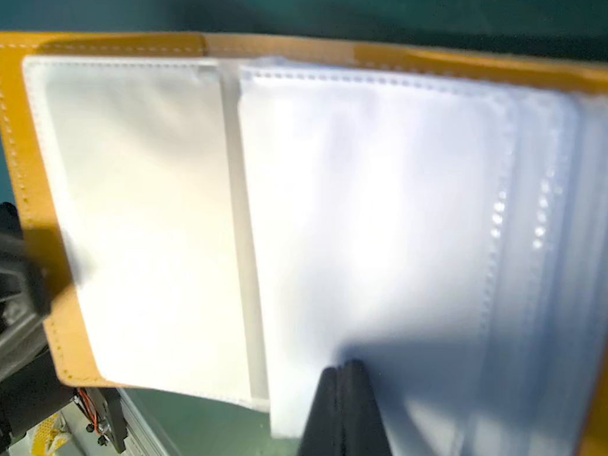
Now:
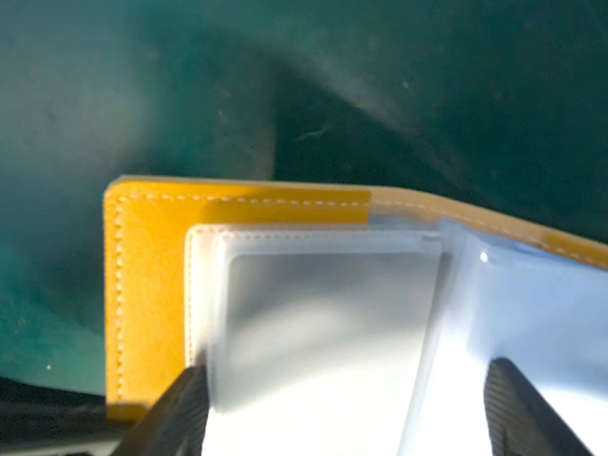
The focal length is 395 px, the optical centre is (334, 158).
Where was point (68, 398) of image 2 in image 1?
moved
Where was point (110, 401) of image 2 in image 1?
moved
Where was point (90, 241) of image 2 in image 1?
hidden
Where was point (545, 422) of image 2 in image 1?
on the gripper
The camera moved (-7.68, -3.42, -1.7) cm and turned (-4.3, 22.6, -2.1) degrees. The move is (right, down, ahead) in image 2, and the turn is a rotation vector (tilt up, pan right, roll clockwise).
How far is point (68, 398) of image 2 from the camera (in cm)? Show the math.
Match in image 1: it moved, so can't triangulate
Depth ≈ 9.4 cm
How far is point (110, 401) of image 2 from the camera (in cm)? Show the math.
Match in image 1: it moved, so can't triangulate
Depth ≈ 9.4 cm
